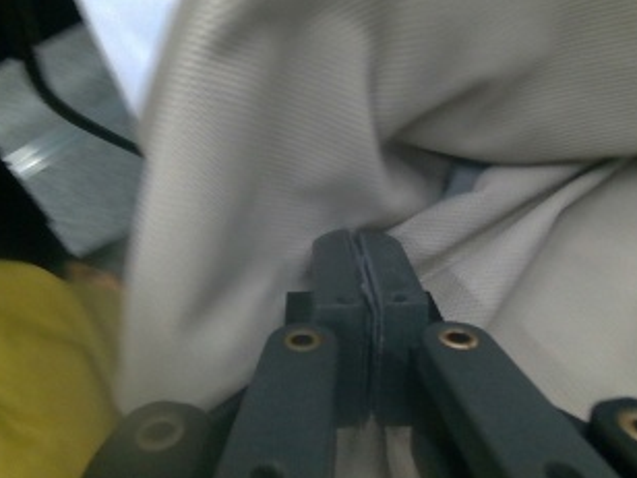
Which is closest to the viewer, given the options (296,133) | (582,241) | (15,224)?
(296,133)

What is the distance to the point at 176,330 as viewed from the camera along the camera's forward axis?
8.9 cm

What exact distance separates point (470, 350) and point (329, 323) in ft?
0.073

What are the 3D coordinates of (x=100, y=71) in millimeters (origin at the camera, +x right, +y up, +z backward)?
(-628, 482, -1276)

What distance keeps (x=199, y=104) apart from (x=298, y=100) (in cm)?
1.8

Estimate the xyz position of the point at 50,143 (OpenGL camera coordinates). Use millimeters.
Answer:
(-716, 254, -1183)

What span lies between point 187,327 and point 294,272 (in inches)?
1.01

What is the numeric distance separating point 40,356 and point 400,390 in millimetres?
201

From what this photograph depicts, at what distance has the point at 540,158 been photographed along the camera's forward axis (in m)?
0.121

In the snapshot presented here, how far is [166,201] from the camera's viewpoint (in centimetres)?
8.3

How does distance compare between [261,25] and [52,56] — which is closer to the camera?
[261,25]

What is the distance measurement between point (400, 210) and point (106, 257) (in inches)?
10.10

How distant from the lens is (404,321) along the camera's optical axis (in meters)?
0.076

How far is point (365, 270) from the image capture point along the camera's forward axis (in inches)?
3.56

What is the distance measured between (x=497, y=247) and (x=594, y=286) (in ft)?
0.102

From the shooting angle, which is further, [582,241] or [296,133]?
[582,241]

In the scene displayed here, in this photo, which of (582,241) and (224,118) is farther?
(582,241)

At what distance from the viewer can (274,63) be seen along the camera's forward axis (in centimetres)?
7.9

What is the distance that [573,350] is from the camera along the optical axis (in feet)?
0.370

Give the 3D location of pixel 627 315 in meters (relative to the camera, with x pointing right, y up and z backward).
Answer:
(0.078, -0.019, -0.113)

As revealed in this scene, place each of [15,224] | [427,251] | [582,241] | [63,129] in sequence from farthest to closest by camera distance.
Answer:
[63,129] > [15,224] > [582,241] > [427,251]

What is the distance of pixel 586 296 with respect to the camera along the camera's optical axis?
0.395 ft

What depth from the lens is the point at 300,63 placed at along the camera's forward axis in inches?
3.19
